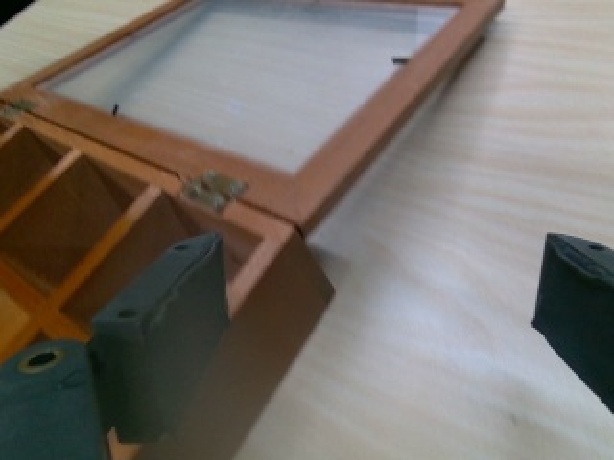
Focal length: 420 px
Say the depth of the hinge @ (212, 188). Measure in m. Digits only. 0.165
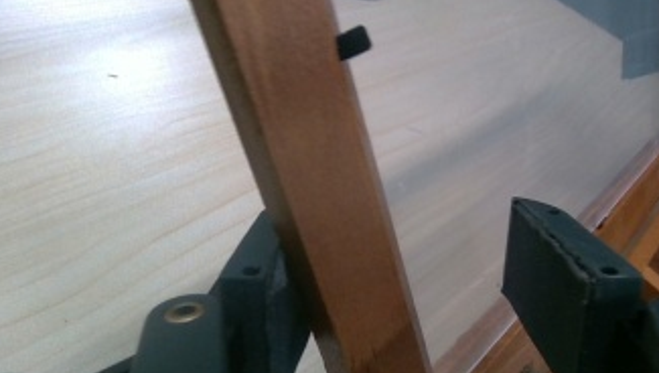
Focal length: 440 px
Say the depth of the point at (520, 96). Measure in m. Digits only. 0.127
